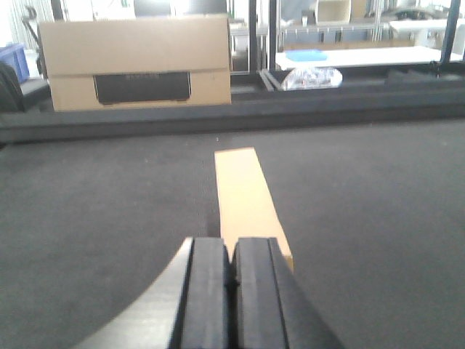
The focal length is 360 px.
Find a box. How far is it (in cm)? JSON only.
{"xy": [167, 61], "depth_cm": 89.9}
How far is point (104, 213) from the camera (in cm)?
60.8
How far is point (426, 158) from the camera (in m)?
0.766
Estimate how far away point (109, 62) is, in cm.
88.6
